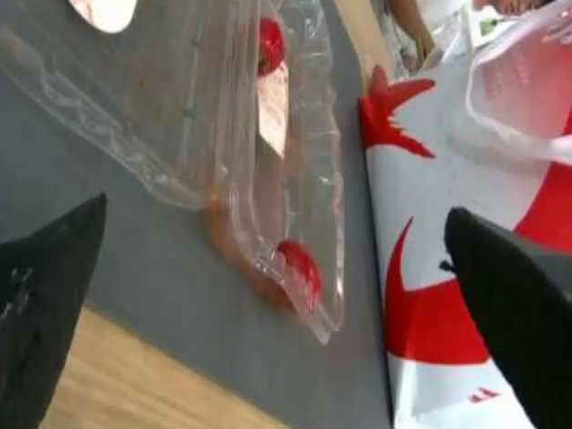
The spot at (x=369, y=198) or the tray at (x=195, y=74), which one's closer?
The tray at (x=195, y=74).
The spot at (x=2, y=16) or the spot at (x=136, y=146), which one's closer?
The spot at (x=2, y=16).
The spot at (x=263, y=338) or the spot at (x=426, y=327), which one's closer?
The spot at (x=263, y=338).
